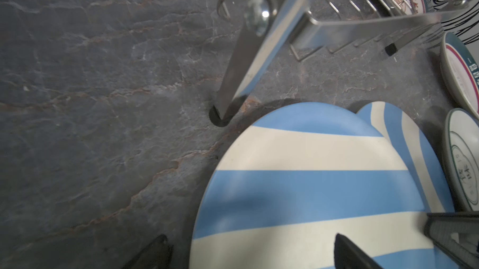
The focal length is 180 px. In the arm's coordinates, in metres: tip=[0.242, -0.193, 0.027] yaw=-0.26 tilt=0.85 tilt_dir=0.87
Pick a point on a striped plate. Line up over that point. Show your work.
Striped plate: at (311, 177)
Where the gripper would land: (240, 239)
Gap right in the image: about 0.056 m
Gap up in the image: about 0.035 m
Image right, in the arm's axes = (cos(yaw), sin(yaw)) = (cos(-0.26), sin(-0.26)) = (0.966, -0.257)
Image up, in the arm's axes = (-sin(yaw), cos(yaw)) = (0.257, 0.966)
Move = gap right * image right + gap up * image up = 0.056 * (0.966, -0.257) + 0.035 * (0.257, 0.966) = (0.063, 0.019) m
Goal = tip + move = (0.242, -0.193) + (0.063, 0.019) = (0.305, -0.174) m
Length of the move = sqrt(0.063^2 + 0.019^2) = 0.066 m
Lined up before moving (within 0.02 m)? 0.066 >= 0.02, so no
